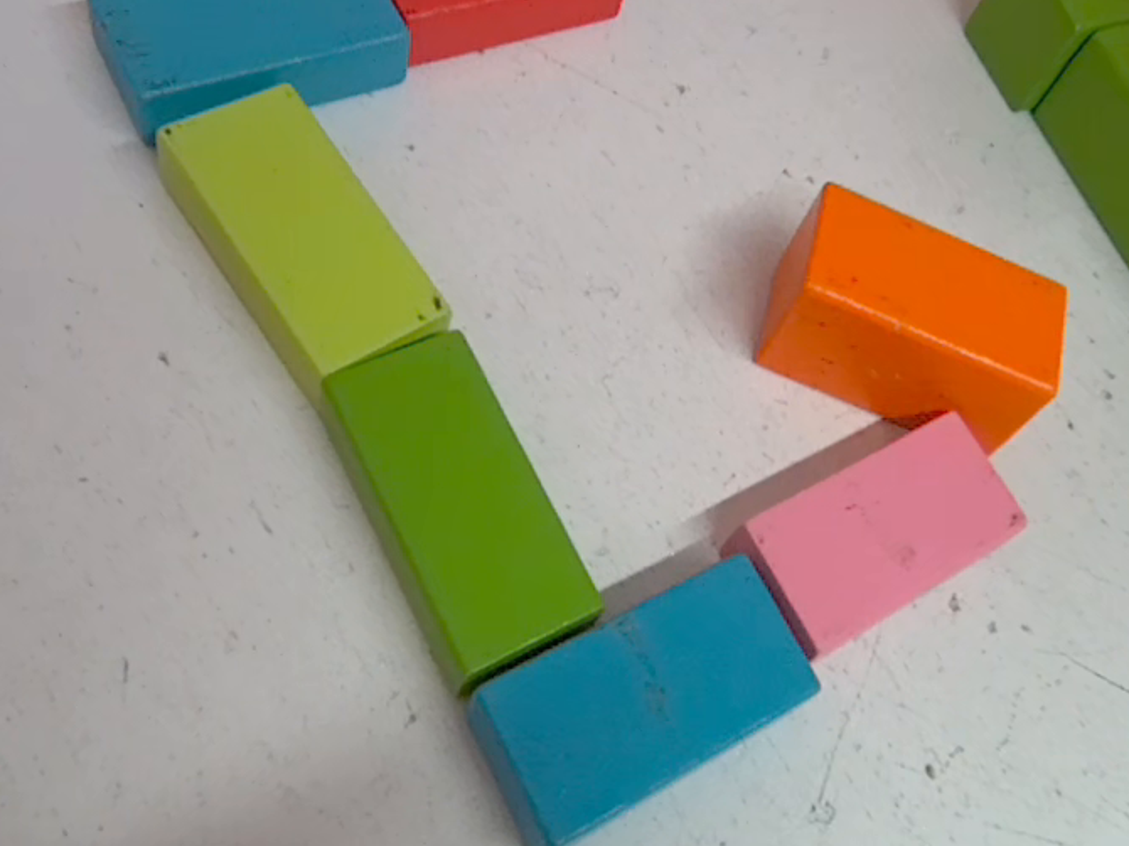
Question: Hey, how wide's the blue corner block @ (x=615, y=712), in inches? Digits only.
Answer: 1.1

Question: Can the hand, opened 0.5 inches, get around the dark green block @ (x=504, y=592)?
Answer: Nope.

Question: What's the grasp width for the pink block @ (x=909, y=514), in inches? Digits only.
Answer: 1.1

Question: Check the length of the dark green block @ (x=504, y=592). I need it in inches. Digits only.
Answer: 2.4

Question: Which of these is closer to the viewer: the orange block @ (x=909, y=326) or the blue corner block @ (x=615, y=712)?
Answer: blue corner block

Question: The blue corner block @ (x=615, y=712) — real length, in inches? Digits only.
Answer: 2.4

